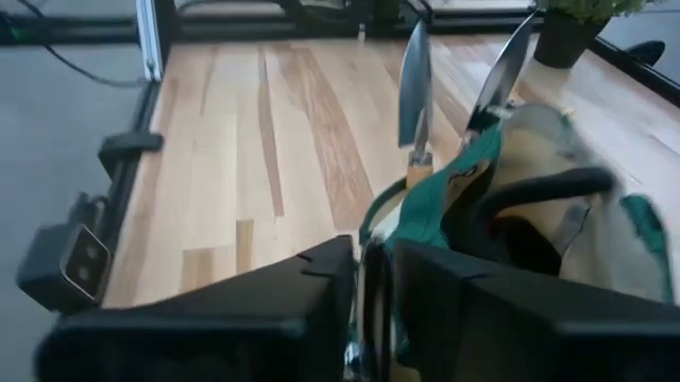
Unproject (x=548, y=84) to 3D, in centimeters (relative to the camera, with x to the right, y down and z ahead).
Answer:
(32.6, -17.0, 53.5)

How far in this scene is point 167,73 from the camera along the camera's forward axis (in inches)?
19.22

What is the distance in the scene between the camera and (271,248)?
29.8 cm

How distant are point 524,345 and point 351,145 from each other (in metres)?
0.364

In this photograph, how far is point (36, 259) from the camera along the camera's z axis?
21.9 centimetres

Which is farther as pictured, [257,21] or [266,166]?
[257,21]

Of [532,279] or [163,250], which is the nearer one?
[532,279]

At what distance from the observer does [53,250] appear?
0.224m

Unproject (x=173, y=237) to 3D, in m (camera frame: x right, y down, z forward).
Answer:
(-0.145, 0.039, 0.300)

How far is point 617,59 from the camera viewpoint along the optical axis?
592mm

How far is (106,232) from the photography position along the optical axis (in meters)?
0.298

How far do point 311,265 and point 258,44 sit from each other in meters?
0.578

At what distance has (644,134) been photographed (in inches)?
17.94

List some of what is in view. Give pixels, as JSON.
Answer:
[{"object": "bag", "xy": [425, 213]}]

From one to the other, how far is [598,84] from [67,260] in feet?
2.320

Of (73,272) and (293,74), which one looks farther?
(293,74)

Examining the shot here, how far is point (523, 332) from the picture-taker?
4.6 centimetres

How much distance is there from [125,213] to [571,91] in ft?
2.012
